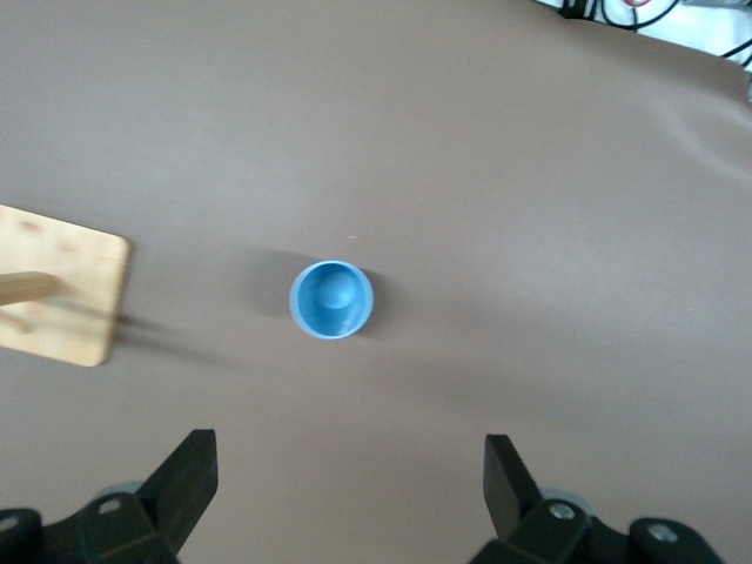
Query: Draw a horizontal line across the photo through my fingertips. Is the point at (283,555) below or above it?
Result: Below
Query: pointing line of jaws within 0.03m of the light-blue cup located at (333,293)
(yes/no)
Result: No
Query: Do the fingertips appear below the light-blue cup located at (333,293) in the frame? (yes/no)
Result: Yes
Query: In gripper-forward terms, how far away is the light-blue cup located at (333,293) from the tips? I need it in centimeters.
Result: 39.3
